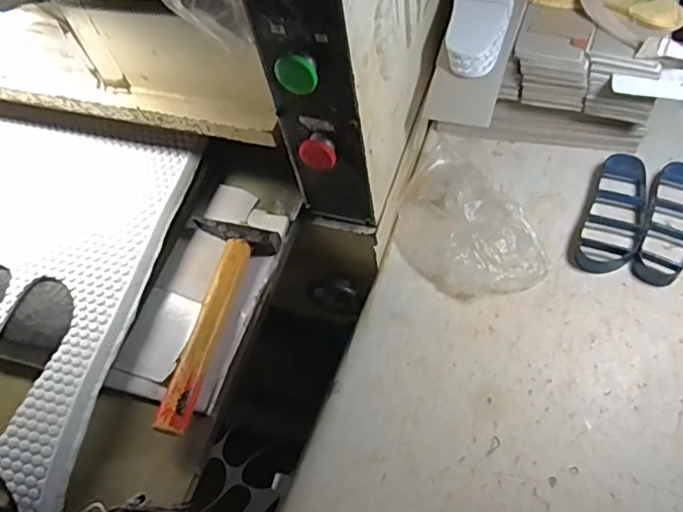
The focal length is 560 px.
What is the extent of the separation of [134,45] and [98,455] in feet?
1.499

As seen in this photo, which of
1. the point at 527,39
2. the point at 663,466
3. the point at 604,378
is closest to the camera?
the point at 663,466

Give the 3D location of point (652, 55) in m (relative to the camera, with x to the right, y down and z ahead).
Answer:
(0.414, -0.264, 0.734)

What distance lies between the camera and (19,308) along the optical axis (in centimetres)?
69.3

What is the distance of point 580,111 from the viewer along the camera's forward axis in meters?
0.831

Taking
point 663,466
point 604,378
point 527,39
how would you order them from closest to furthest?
1. point 663,466
2. point 604,378
3. point 527,39

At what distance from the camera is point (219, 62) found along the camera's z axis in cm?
65.1

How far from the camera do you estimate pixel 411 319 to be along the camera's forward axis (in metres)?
0.767

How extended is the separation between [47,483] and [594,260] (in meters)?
0.726

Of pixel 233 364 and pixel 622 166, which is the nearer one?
pixel 233 364

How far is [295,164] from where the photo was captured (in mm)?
688

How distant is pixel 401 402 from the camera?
70.1 centimetres

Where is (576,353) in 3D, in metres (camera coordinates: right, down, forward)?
(0.313, 0.131, 0.706)

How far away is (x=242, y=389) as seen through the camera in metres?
1.411

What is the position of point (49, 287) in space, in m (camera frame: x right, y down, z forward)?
(-0.347, 0.042, 0.699)

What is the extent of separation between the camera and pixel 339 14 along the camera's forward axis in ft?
1.627

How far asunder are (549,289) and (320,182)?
355 millimetres

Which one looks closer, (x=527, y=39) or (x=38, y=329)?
(x=38, y=329)

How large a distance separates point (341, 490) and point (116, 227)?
1.417ft

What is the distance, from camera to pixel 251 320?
0.677 metres

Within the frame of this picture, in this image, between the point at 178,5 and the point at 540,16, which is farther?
the point at 540,16

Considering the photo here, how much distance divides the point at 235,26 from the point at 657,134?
686 millimetres

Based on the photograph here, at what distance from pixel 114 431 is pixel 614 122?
0.817m
